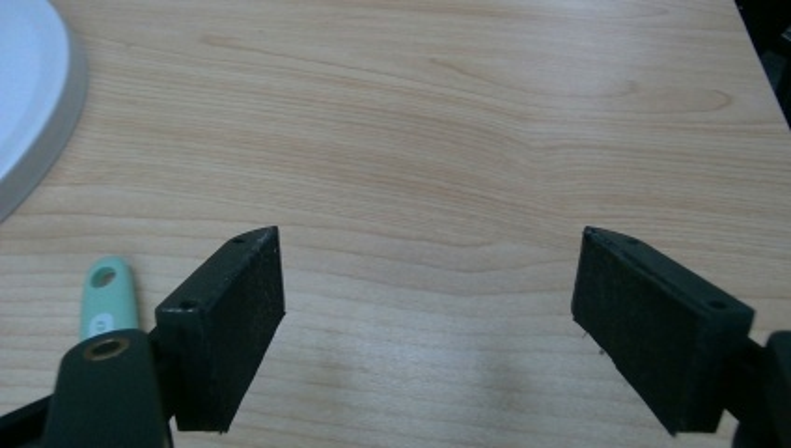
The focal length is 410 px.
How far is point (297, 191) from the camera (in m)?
0.161
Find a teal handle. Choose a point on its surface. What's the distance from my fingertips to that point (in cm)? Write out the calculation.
Where the fingertips would meet: pixel (426, 247), depth ~ 11.2 cm
Teal handle: pixel (109, 284), depth ~ 13.4 cm
Forward = object depth - fingertip depth = 13.4 - 11.2 = 2.2 cm
Right of the fingertips ~ -10.4 cm
Down from the fingertips ~ 1.4 cm
Straight-line distance = sqrt(forward**2 + right**2 + down**2) = sqrt(2.2**2 + (-10.4)**2 + 1.4**2) = 10.7 cm
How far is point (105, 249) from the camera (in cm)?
14.8
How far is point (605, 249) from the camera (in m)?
0.086
